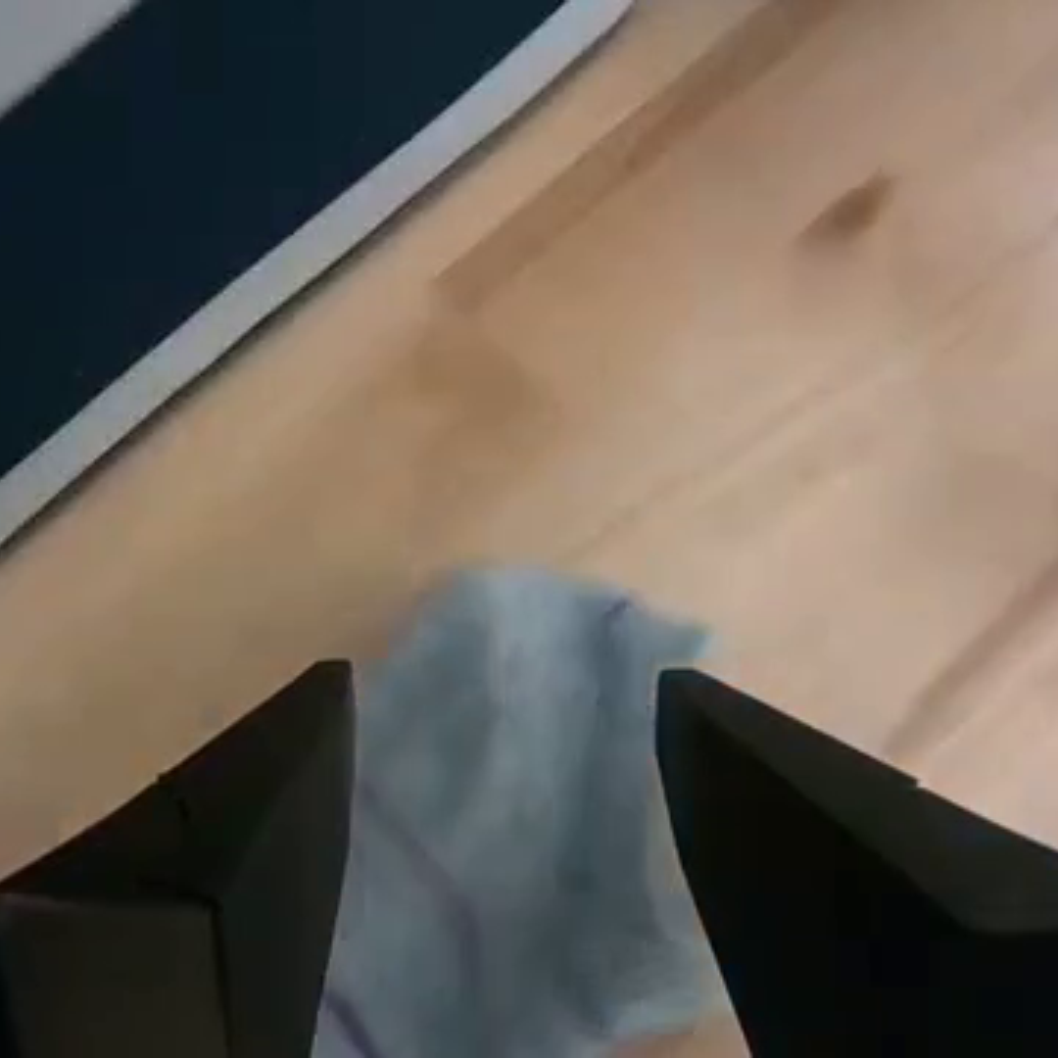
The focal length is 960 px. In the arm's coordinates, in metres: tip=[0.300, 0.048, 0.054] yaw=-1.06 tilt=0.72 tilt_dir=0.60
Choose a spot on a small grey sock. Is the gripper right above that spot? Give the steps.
Small grey sock: at (506, 777)
Spot straight below the gripper: (508, 763)
Gap right in the picture ≈ 0.000 m
Gap up in the picture ≈ -0.002 m
Picture right, in the arm's axes = (cos(yaw), sin(yaw)) = (cos(-1.06), sin(-1.06)) = (0.489, -0.872)
Picture up, in the arm's axes = (-sin(yaw), cos(yaw)) = (0.872, 0.489)
Move = gap right × picture right + gap up × picture up = 0.000 × (0.489, -0.872) + (-0.002) × (0.872, 0.489) = (-0.002, -0.001) m
Goal = tip + move = (0.300, 0.048) + (-0.002, -0.001) = (0.298, 0.047) m
Distance to move = √((-0.002)² + (-0.001)²) = 0.002 m
Lined up (within 0.02 m)? 0.002 < 0.02, so yes
